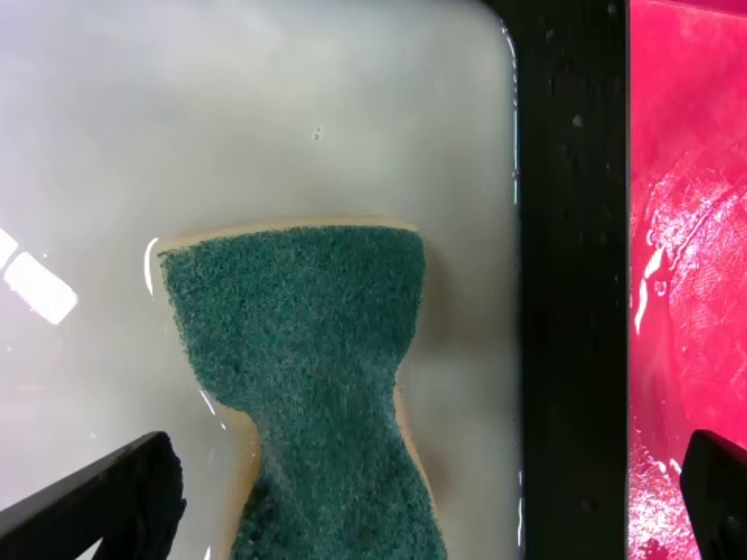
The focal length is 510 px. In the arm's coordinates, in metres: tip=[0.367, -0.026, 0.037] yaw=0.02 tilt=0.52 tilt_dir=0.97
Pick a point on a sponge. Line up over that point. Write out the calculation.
Sponge: pixel (294, 297)
Spot straight below the gripper: (395, 421)
Offset right in the image ≈ -0.023 m
Offset up in the image ≈ 0.030 m
Image right, in the arm's axes = (cos(yaw), sin(yaw)) = (cos(0.02), sin(0.02)) = (1.000, 0.020)
Image up, in the arm's axes = (-sin(yaw), cos(yaw)) = (-0.020, 1.000)
Move = offset right × image right + offset up × image up = -0.023 × (1.000, 0.020) + 0.030 × (-0.020, 1.000) = (-0.024, 0.030) m
New position = tip + move = (0.367, -0.026) + (-0.024, 0.030) = (0.343, 0.004) m
Distance to move = √((-0.024)² + 0.030²) = 0.038 m
Lined up already (within 0.02 m)? 0.038 ≥ 0.02, so no
